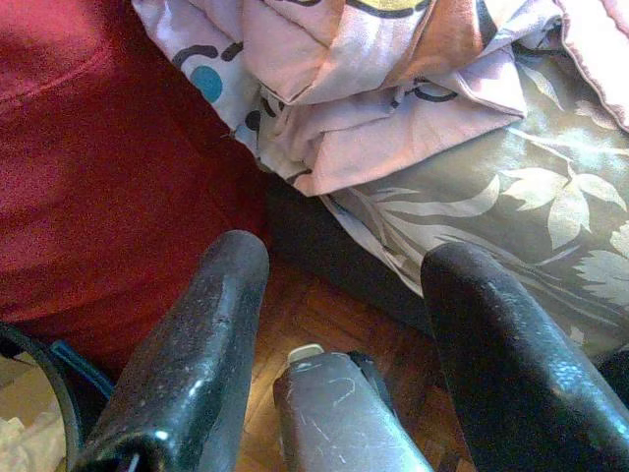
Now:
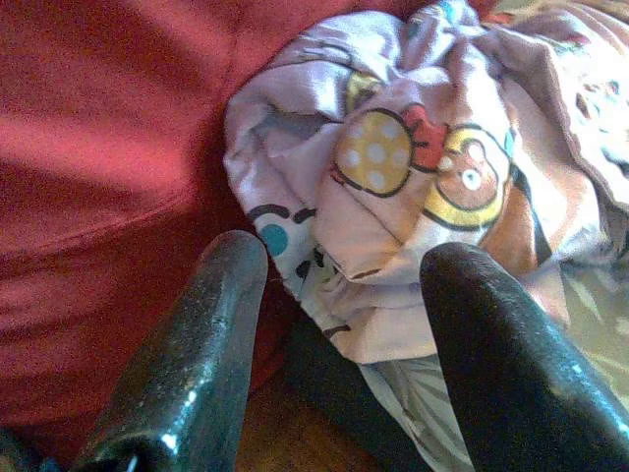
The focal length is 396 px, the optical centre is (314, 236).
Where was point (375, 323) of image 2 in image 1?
[327, 149]
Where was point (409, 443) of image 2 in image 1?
[393, 275]
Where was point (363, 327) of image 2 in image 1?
[316, 158]
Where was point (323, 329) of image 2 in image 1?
[286, 178]
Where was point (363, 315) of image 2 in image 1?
[315, 147]
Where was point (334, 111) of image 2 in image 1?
out of view
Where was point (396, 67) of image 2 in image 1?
out of view
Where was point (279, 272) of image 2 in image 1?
[225, 123]
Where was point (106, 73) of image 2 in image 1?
out of view
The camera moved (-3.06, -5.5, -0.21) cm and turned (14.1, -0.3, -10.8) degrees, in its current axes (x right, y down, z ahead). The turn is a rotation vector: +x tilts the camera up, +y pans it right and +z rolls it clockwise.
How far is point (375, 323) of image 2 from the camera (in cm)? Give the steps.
Same point in image 1: (327, 149)
Lens distortion: small
Without the rotation = (327, 149) rotated by (-14.1, 0.3, 10.8) degrees = (335, 251)
Parallax in y = 251 - 323 = -72 px
Pixels from centre = 251 - 236 = 15 px
Depth = (focal length · move down - pixels from centre · move ahead) / parallax = (396 · (-5.5) - 15 · (-0.21)) / (-72) = (-2178 - (-3.15)) / (-72) = -2174.85 / (-72) = 30.2 cm
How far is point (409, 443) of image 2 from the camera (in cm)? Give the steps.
Same point in image 1: (393, 275)
Lens distortion: small
Without the rotation = (393, 275) rotated by (-14.1, 0.3, 10.8) degrees = (381, 393)
Parallax in y = 393 - 443 = -50 px
Pixels from centre = 393 - 236 = 157 px
Depth = (focal length · move down - pixels from centre · move ahead) / parallax = (396 · (-5.5) - 157 · (-0.21)) / (-50) = (-2178 - (-32.97)) / (-50) = -2145.03 / (-50) = 42.9 cm
